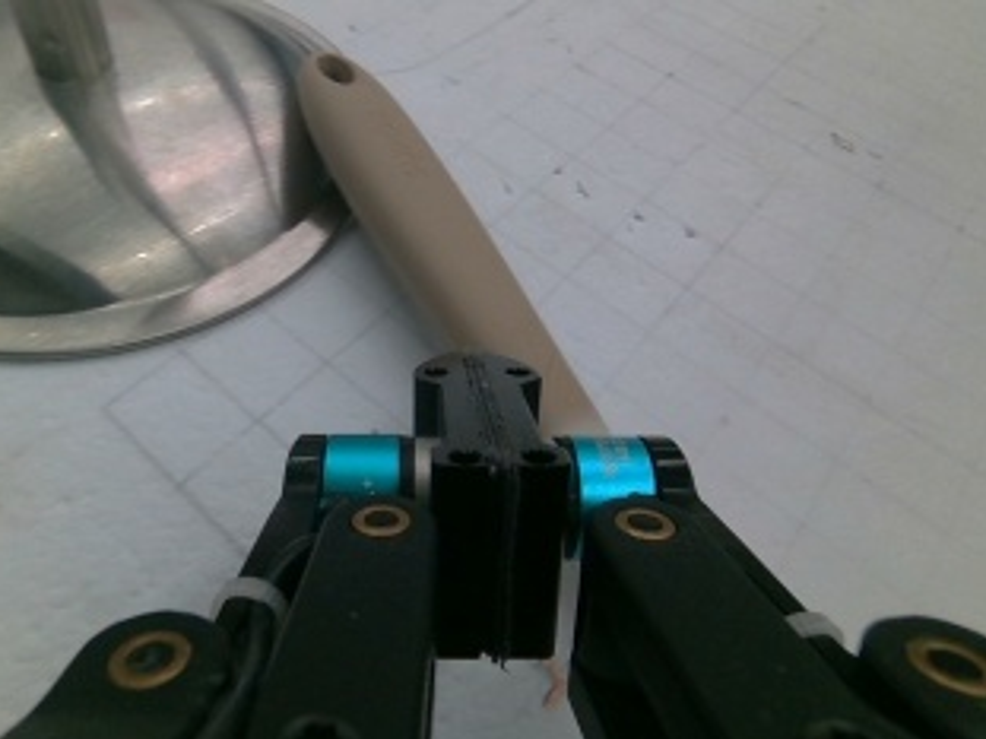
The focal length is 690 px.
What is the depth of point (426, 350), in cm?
15.3
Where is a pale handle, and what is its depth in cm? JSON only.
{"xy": [404, 198], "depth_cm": 15.0}
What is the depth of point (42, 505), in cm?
12.6
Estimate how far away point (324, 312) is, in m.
0.16
